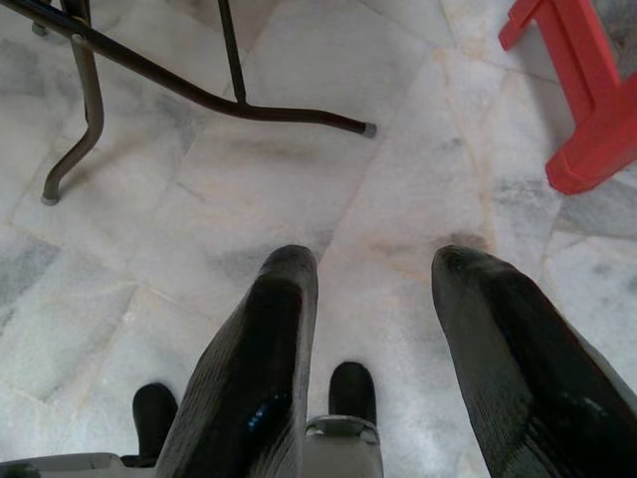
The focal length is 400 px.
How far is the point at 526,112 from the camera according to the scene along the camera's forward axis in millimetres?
728

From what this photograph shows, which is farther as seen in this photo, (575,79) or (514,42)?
(514,42)

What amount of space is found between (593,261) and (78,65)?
805 mm

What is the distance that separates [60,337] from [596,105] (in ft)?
3.075

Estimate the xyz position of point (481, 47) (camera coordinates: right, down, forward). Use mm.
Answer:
(310, -364, 773)

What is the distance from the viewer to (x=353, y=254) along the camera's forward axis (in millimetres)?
697

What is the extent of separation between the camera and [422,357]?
642mm

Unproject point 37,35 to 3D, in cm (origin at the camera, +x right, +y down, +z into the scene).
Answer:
(-64.6, -46.1, 91.9)

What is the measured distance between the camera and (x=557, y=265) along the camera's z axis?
662 mm

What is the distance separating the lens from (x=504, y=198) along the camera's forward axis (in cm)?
69.4

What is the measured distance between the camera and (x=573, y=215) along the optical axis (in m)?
0.676

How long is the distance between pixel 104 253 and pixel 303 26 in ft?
1.983

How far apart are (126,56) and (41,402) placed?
0.595m

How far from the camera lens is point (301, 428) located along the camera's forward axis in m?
0.066

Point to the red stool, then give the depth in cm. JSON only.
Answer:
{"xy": [577, 90], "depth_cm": 59.5}

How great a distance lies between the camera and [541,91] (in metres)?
0.735

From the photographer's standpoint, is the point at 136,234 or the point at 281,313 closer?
the point at 281,313

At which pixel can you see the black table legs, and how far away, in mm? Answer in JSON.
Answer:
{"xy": [160, 80], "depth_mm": 528}

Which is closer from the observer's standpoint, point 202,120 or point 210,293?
point 210,293
